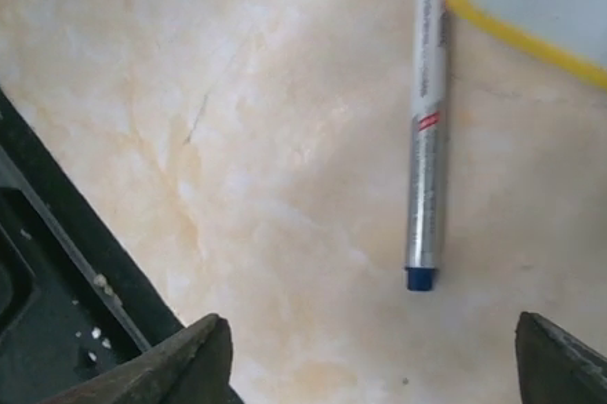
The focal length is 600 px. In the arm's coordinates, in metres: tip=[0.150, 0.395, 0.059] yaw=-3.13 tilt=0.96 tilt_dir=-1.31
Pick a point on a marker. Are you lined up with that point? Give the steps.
Marker: pixel (428, 91)
Where the gripper would land if it went straight down: (425, 314)
Offset right in the image ≈ 0.003 m
Offset up in the image ≈ 0.071 m
Image right, in the arm's axes = (cos(yaw), sin(yaw)) = (cos(-3.13), sin(-3.13)) = (-1.000, -0.012)
Image up, in the arm's axes = (-sin(yaw), cos(yaw)) = (0.012, -1.000)
Move = offset right × image right + offset up × image up = 0.003 × (-1.000, -0.012) + 0.071 × (0.012, -1.000) = (-0.002, -0.071) m
Goal = tip + move = (0.150, 0.395) + (-0.002, -0.071) = (0.148, 0.324) m
Distance to move = √((-0.002)² + (-0.071)²) = 0.071 m
Lined up (within 0.02 m)? 0.071 ≥ 0.02, so no
